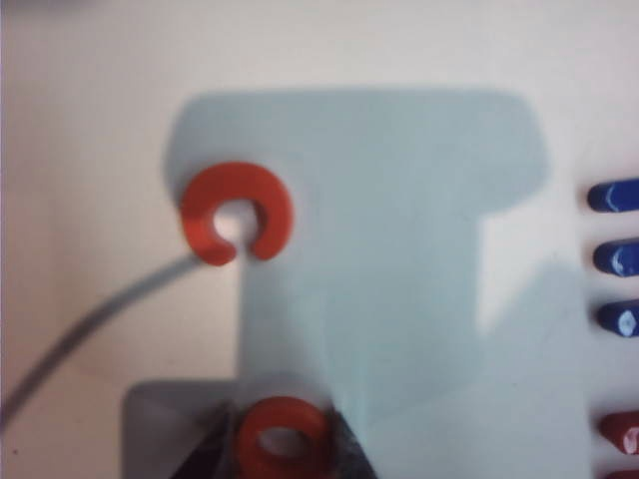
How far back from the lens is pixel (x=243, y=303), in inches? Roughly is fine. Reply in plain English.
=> In camera coordinates, pixel (x=243, y=303) has a depth of 4 in.
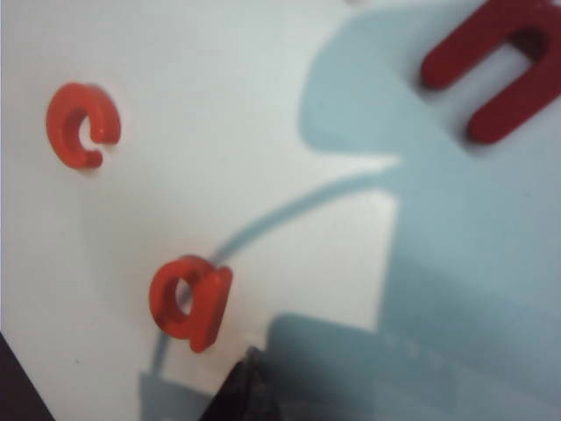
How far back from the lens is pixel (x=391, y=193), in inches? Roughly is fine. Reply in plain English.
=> In camera coordinates, pixel (x=391, y=193) has a depth of 3 in.
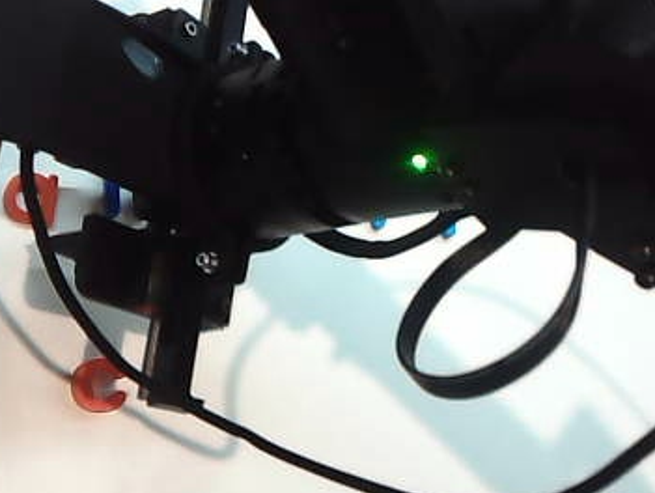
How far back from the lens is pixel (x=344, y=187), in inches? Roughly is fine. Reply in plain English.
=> In camera coordinates, pixel (x=344, y=187) has a depth of 9 in.
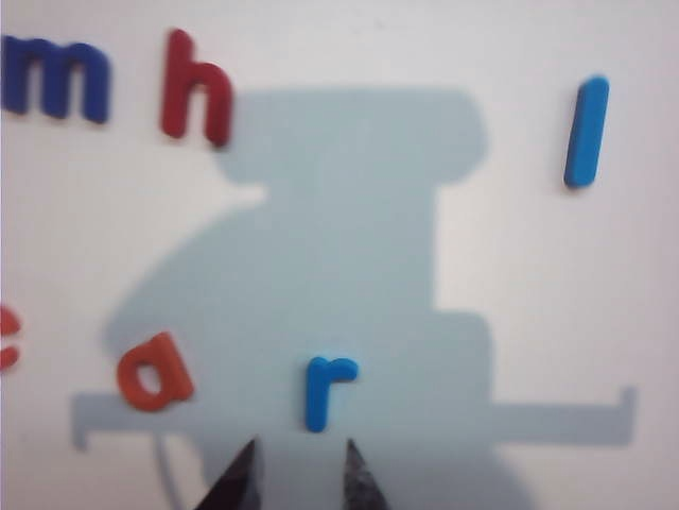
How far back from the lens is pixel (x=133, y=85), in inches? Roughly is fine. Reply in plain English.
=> In camera coordinates, pixel (x=133, y=85) has a depth of 6 in.
